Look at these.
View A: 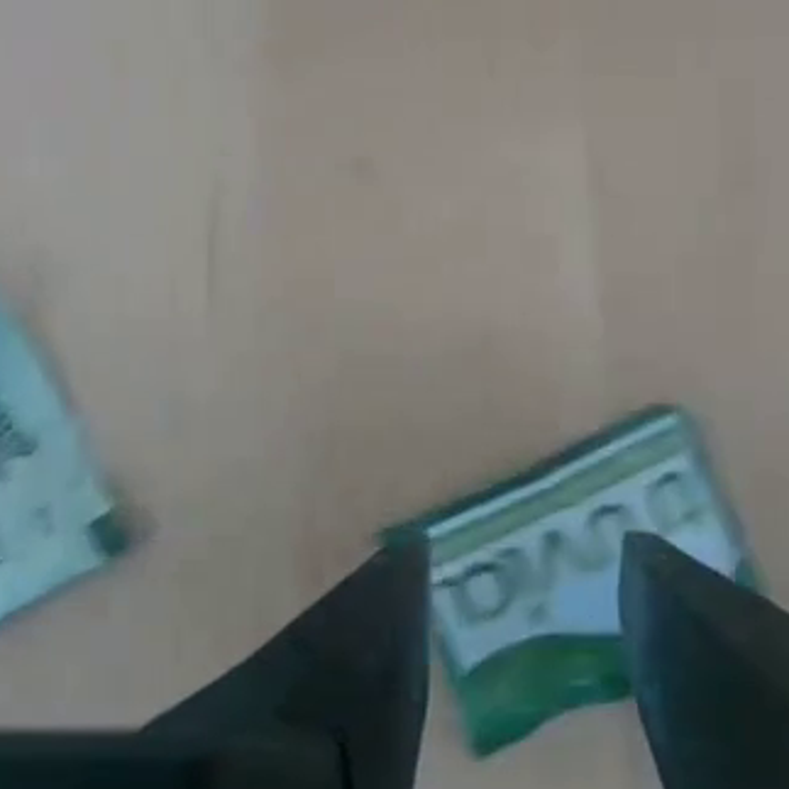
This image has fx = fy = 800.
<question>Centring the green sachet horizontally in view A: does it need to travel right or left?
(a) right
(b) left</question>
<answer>(b)</answer>
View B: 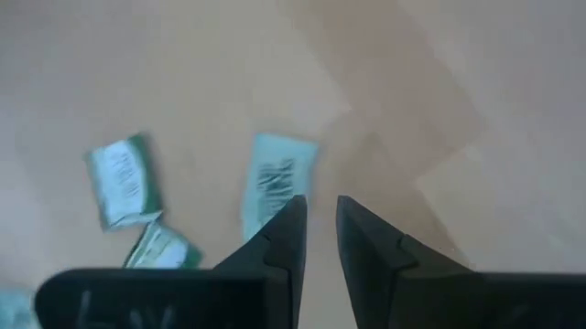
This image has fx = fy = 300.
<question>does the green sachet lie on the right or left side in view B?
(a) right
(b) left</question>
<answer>(b)</answer>
